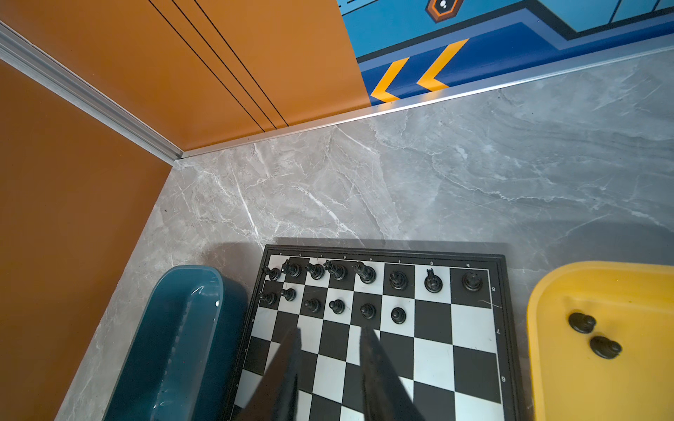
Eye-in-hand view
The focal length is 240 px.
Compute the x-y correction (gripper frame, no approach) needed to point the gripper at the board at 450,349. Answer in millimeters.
Go 120 mm right and 133 mm down.
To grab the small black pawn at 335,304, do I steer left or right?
Right, as far as I can tell.
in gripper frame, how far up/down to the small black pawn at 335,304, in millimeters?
Move 136 mm down.
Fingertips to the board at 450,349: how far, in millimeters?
roughly 197 mm
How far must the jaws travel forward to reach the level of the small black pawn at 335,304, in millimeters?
Approx. 136 mm.
